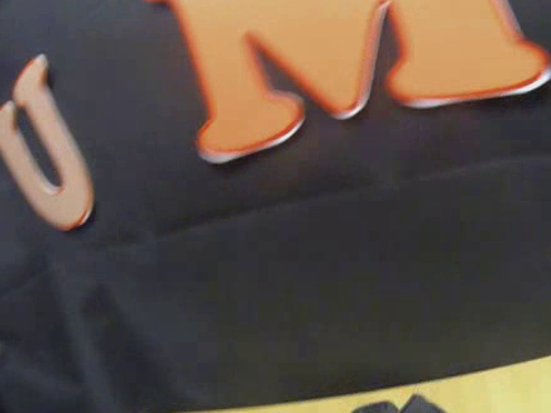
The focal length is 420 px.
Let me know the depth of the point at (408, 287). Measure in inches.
20.4 inches
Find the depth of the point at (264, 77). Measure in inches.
18.4 inches
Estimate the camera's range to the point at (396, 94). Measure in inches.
17.0 inches
